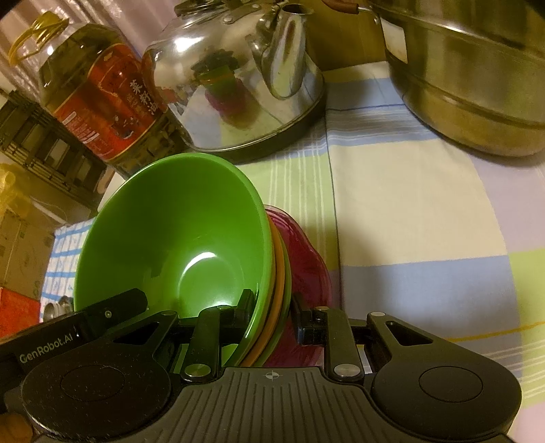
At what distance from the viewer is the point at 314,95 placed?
27.3 cm

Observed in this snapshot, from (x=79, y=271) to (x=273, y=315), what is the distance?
0.158m

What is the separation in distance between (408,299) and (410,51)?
8.66 inches

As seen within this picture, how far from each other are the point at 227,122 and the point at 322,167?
0.385 ft

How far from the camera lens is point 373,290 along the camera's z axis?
0.191 m

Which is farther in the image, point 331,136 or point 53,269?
point 53,269

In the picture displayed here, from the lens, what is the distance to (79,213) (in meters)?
1.456

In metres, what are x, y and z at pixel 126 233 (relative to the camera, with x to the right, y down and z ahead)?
(-0.114, 0.000, 0.186)

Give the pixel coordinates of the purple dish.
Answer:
[307, 266]

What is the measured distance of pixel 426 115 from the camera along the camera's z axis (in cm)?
20.7

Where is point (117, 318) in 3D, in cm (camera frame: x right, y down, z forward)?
(-9.9, 5.7, 14.3)

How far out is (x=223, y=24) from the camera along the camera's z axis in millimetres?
178

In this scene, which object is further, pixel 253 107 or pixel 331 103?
pixel 331 103

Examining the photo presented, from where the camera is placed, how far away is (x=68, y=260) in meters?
0.908

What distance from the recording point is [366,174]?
0.241 m

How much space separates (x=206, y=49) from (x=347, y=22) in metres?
0.232

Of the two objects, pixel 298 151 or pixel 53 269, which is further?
pixel 53 269

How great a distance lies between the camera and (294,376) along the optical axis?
5.5 cm
